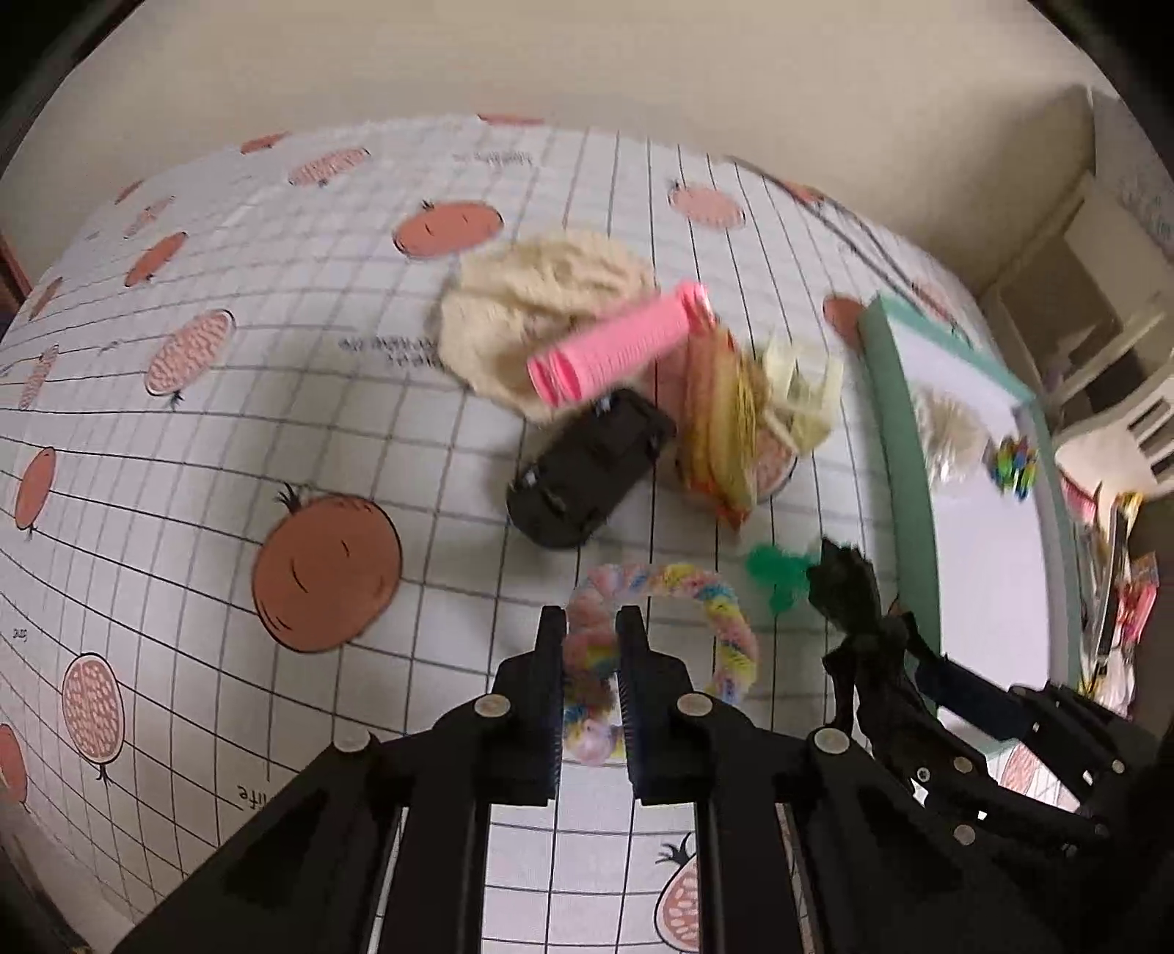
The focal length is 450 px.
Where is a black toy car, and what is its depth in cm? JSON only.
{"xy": [560, 498], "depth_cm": 15.8}
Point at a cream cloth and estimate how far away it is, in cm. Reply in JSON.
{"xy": [523, 296], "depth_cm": 17.7}
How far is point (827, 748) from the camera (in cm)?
6.1
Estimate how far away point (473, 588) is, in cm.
16.5
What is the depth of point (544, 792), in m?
0.064
